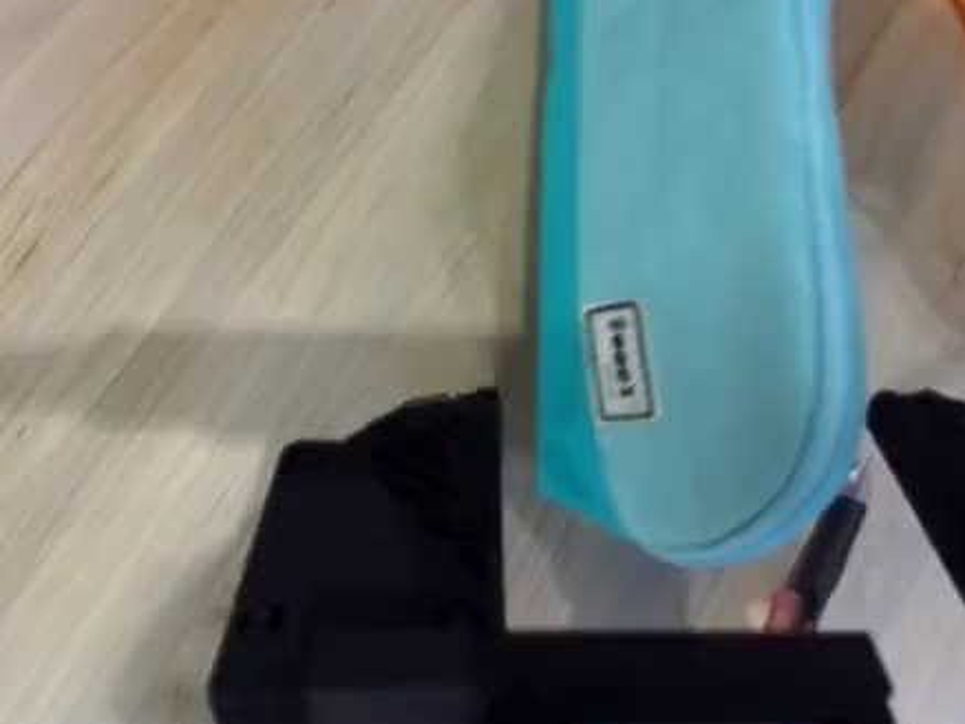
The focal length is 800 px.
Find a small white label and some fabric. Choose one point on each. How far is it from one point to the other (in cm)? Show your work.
Small white label: at (612, 321), depth ≈ 21.9 cm
Fabric: at (701, 378), depth ≈ 20.2 cm
Offset in the image plane ≈ 2.5 cm
Depth offset = 21.9 - 20.2 = 1.7 cm
Distance = √(offset in the image plane² + depth offset²) = √(2.5² + 1.7²) = 3.0 cm
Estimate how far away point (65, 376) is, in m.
0.231
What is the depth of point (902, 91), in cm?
31.8
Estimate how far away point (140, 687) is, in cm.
22.6
